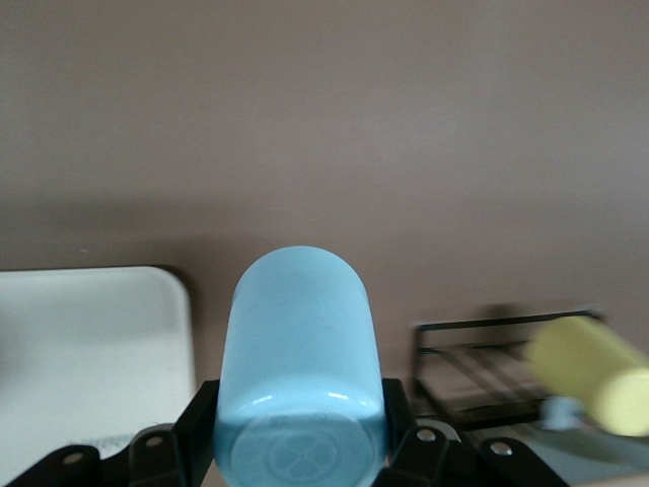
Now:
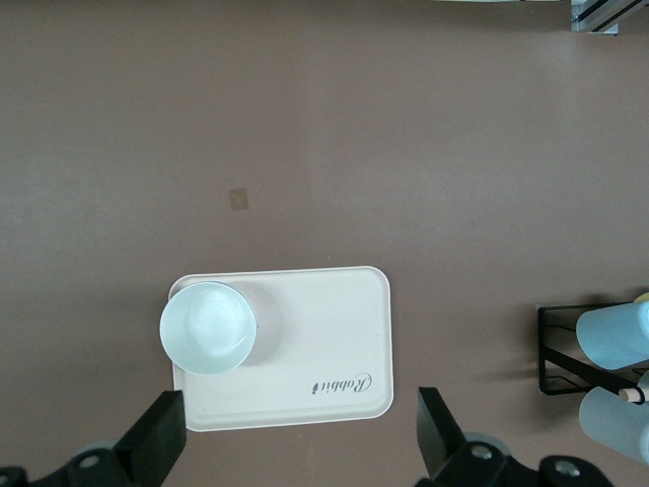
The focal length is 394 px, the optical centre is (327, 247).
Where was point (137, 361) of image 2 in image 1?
out of view
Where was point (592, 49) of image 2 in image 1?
out of view
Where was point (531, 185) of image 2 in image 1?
[424, 145]
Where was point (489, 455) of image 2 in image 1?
on the gripper
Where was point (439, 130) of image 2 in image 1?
[280, 40]
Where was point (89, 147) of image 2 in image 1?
out of view
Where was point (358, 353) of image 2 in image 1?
[142, 395]
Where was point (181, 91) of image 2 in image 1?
out of view
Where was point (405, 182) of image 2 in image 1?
[217, 127]
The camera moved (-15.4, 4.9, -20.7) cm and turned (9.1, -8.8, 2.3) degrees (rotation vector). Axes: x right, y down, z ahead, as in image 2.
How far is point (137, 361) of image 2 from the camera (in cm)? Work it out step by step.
In image 1: out of view, so can't triangulate
Estimated depth ~ 54.4 cm
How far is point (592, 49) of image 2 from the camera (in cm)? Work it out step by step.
In image 1: out of view, so can't triangulate
Estimated depth ~ 57.7 cm
